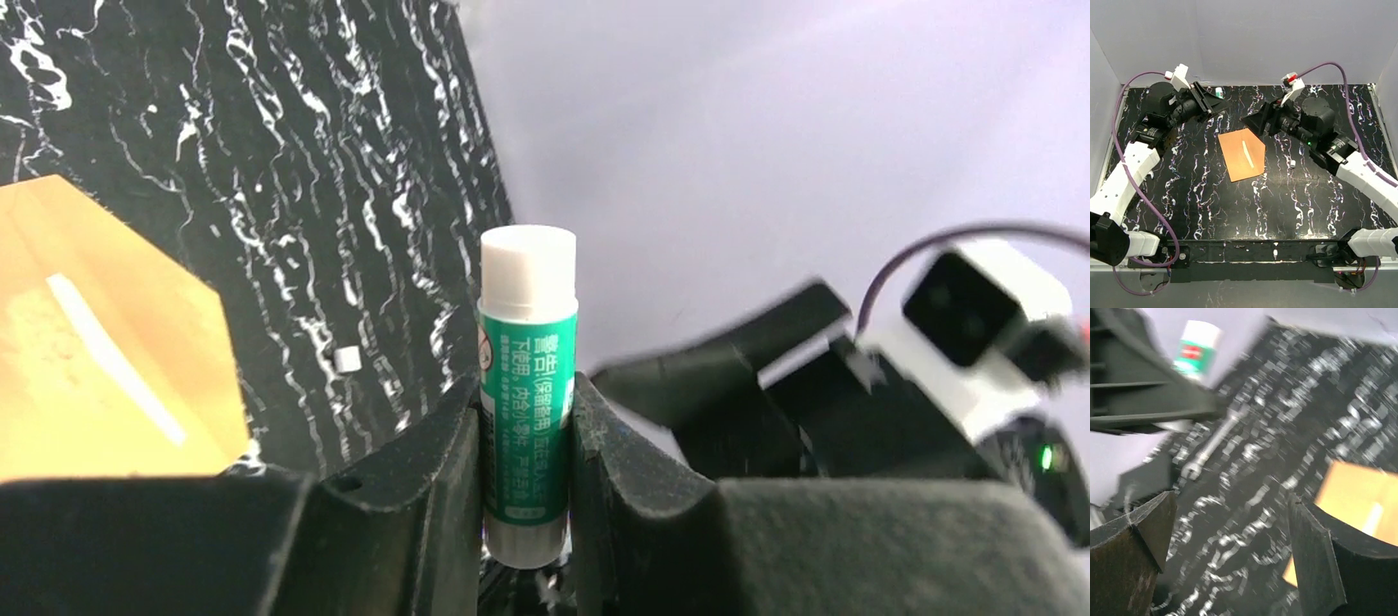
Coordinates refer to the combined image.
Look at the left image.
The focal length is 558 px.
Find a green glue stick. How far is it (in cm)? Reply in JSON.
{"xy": [527, 327], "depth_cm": 10.3}
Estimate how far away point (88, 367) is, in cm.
33.7
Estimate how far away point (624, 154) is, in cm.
76.4
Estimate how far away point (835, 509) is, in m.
0.032
